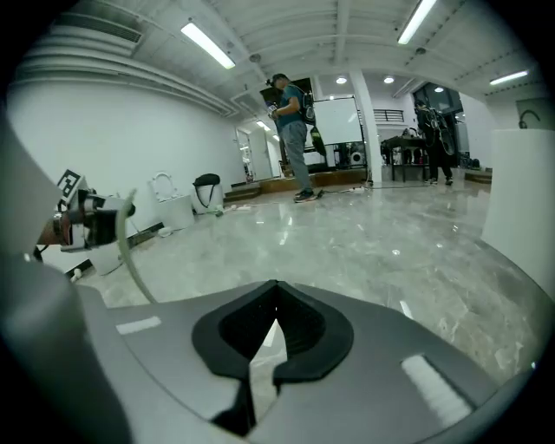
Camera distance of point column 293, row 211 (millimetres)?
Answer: Approximately 1303 mm
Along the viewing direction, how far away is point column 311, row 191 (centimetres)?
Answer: Approximately 160.8 cm
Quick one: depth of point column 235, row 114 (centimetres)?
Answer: Approximately 317.4 cm
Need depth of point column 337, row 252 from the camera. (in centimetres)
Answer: Approximately 55.8 cm
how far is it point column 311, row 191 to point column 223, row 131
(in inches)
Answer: Approximately 131.8 in
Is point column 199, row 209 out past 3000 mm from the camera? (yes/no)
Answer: No
